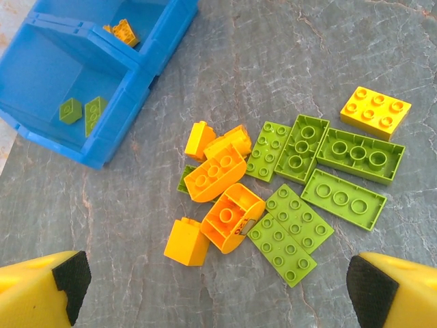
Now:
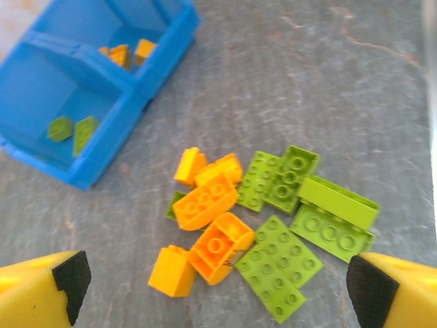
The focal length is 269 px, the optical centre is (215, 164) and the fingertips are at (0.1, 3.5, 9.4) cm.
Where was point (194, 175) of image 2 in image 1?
[203, 148]
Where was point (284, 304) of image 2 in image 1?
[296, 269]
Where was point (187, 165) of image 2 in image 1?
[196, 139]
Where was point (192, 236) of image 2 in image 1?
[203, 208]
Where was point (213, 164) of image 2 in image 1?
[221, 137]
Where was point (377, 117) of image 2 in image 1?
[391, 80]
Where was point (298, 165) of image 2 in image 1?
[308, 133]
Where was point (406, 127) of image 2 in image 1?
[422, 88]
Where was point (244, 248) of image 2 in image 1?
[255, 217]
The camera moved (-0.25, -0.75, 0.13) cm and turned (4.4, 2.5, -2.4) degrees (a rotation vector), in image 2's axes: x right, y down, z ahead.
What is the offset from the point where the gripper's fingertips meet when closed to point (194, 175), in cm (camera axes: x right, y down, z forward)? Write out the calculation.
Match in image 1: (203, 148)
Lens distortion: small
Corrected for the turn = (203, 148) rotated by (-4.4, -2.5, 2.4) degrees = (191, 168)
Parallax in y = 168 − 175 = -7 px, too small to triangulate
Estimated depth ≈ 31.0 cm
Right of the camera = (x − centre x) × depth / focal length = (194 − 215) × 31.0 / 269 = -2.4 cm
Down from the camera = (y − centre y) × depth / focal length = (175 − 164) × 31.0 / 269 = 1.3 cm
Offset = (right, down, depth) − fingertips = (-2.4, 1.3, 31.0) − (0.1, 3.5, 9.4) = (-2.5, -2.2, 21.6) cm
Would closing now pinch that exact spot? no
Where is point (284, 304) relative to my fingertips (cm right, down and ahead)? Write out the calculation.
Match in image 1: (296, 269)
Lens distortion: small
Corrected for the turn = (296, 269) rotated by (-4.4, -2.5, 2.4) degrees = (281, 295)
Parallax in y = 295 − 304 = -9 px, too small to triangulate
Estimated depth ≈ 23.3 cm
Right of the camera = (x − centre x) × depth / focal length = (284 − 215) × 23.3 / 269 = 6.0 cm
Down from the camera = (y − centre y) × depth / focal length = (304 − 164) × 23.3 / 269 = 12.1 cm
Offset = (right, down, depth) − fingertips = (6.0, 12.1, 23.3) − (0.1, 3.5, 9.4) = (5.9, 8.6, 13.9) cm
Would closing now pinch that exact spot? no
